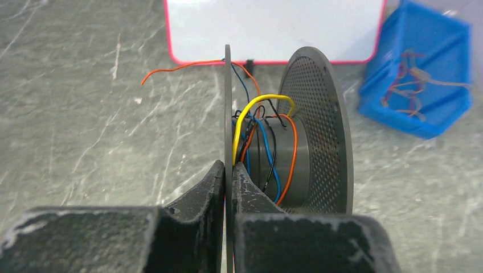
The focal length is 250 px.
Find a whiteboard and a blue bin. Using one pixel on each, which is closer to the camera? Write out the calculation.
Whiteboard: at (267, 28), depth ≈ 46.5 cm
Blue bin: at (421, 30), depth ≈ 52.3 cm
Comparison: 46.5 < 52.3
Closer: whiteboard
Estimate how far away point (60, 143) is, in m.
0.409
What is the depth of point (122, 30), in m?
0.496
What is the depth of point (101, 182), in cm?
39.8
